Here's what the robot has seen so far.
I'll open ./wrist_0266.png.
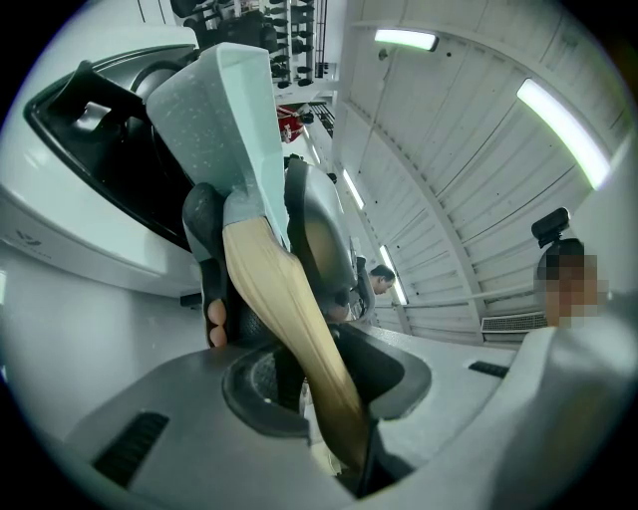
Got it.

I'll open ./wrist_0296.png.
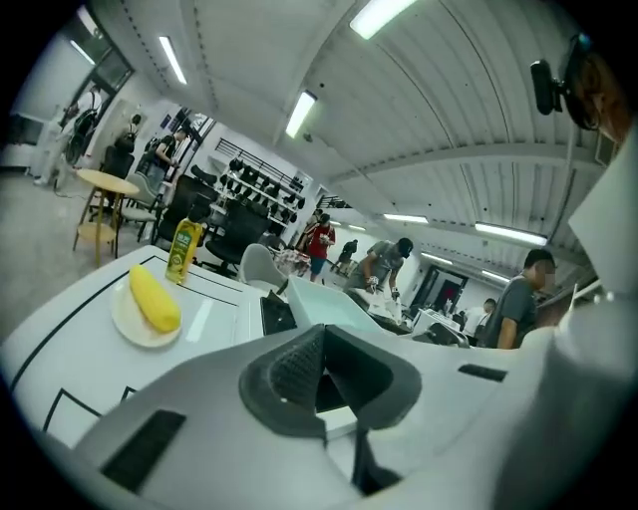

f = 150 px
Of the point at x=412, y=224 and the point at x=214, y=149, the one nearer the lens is the point at x=412, y=224.
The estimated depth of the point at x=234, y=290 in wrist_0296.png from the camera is 36 centimetres.
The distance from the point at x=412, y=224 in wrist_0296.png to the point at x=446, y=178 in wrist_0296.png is 204 centimetres.
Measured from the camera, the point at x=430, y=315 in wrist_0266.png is 228 centimetres away.
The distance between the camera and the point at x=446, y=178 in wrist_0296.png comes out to 179 centimetres.
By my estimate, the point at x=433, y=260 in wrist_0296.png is 435 centimetres from the camera.
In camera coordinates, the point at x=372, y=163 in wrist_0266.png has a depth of 280 centimetres.
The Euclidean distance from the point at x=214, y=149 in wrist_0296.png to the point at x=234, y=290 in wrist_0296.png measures 844 centimetres.
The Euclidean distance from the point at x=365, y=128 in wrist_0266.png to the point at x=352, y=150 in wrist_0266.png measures 76 centimetres.
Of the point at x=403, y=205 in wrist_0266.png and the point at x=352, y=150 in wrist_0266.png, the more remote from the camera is the point at x=352, y=150 in wrist_0266.png.
